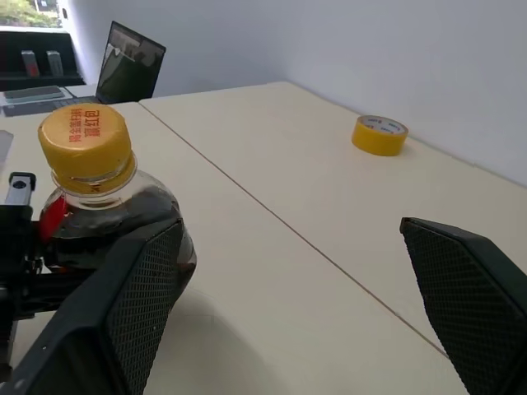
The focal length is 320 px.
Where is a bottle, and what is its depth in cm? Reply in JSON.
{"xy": [103, 199], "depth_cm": 12.8}
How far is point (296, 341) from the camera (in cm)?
23.3
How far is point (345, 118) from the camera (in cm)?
60.4
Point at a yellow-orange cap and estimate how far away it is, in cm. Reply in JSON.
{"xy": [85, 139], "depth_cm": 11.0}
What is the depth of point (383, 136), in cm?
48.2
